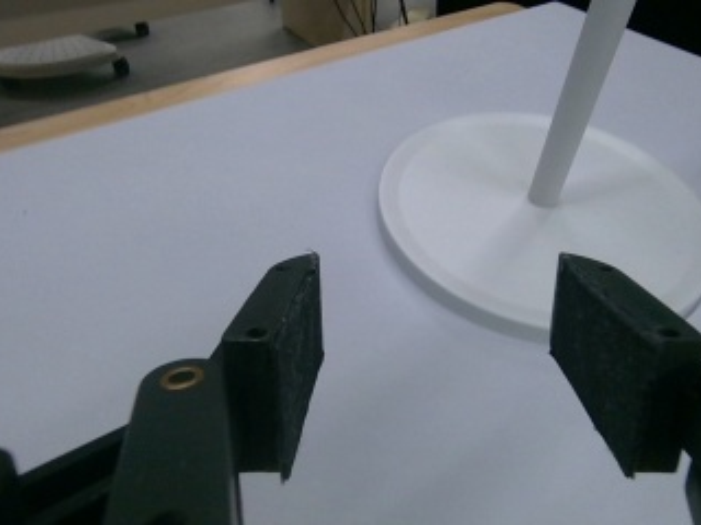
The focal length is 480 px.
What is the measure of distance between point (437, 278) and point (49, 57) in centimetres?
178.2

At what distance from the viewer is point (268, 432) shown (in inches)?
2.94

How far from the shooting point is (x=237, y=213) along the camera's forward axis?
30.0cm

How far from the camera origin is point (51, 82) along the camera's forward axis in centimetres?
168.6

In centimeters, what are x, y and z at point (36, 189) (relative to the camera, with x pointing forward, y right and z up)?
(32.0, -20.1, 4.7)

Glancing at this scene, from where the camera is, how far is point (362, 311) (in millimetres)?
245

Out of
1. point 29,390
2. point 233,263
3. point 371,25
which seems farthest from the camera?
point 371,25

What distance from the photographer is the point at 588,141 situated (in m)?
0.342

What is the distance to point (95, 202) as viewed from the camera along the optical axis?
1.017ft

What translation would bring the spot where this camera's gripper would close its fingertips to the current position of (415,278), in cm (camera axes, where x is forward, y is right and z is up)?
(14.5, 1.7, -0.1)

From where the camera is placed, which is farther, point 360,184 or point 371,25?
point 371,25

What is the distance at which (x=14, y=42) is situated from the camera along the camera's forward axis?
1.173m

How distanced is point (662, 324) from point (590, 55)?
0.202 meters

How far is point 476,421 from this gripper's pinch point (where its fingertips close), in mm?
116

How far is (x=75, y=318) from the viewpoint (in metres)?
0.247

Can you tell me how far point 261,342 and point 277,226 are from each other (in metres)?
0.225

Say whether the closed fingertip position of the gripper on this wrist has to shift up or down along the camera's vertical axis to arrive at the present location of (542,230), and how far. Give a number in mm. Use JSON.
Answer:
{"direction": "up", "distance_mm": 27}

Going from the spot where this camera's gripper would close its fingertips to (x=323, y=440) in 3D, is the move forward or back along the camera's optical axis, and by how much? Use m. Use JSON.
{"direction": "forward", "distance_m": 0.087}

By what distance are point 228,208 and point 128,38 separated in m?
2.010

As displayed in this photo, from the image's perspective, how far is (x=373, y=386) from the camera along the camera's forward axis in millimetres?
217

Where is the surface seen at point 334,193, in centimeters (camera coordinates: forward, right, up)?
(31.2, -1.0, 4.5)

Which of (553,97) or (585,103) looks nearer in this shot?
(585,103)

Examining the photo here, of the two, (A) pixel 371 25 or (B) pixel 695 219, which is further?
(A) pixel 371 25

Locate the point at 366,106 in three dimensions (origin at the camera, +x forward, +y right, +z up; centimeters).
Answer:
(39.1, 1.4, 12.9)

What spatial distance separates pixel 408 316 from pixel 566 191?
0.492 feet

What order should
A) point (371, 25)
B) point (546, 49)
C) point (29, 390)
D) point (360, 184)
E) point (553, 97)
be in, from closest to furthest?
1. point (29, 390)
2. point (360, 184)
3. point (553, 97)
4. point (546, 49)
5. point (371, 25)

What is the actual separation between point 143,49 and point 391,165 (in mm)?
1906
